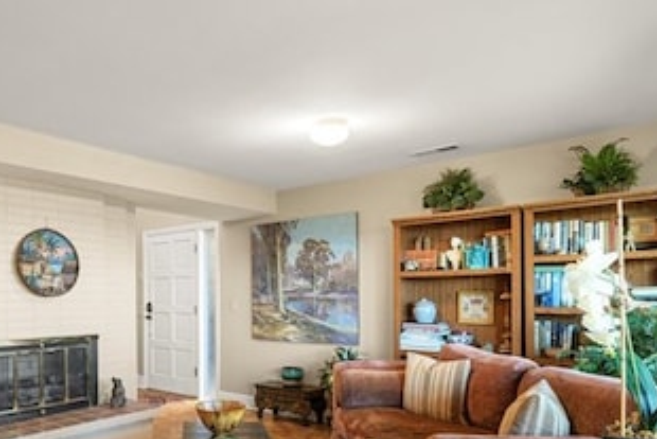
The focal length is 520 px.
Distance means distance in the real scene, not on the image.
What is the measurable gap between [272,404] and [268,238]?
174 cm

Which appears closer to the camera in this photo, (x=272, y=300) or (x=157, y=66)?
(x=157, y=66)

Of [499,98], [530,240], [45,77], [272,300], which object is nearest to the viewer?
[45,77]

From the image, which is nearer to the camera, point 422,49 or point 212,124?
point 422,49

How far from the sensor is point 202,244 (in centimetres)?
623

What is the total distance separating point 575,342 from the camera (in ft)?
13.2

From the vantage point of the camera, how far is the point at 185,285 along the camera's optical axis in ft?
20.6

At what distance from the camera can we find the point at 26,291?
11.5 ft

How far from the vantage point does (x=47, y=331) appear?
11.8ft

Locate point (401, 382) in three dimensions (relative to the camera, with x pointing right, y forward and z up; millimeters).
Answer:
(466, 3602, -1130)

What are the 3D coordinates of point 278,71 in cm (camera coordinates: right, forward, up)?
(-28, 270, 71)

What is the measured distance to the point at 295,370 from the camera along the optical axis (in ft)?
16.8

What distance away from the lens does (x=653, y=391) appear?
1597 millimetres

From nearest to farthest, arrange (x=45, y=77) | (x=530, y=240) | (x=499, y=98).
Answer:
(x=45, y=77)
(x=499, y=98)
(x=530, y=240)

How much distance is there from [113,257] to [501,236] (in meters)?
3.23

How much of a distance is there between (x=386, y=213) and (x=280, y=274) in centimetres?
126

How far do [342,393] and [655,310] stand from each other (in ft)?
6.00

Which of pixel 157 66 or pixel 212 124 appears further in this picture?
pixel 212 124

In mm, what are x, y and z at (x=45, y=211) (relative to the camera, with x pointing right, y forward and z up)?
(-2203, 3718, 79)

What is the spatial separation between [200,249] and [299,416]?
95.6 inches

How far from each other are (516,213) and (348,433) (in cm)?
208

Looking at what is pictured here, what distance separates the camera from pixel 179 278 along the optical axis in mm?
6331

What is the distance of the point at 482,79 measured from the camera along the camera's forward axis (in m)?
3.05
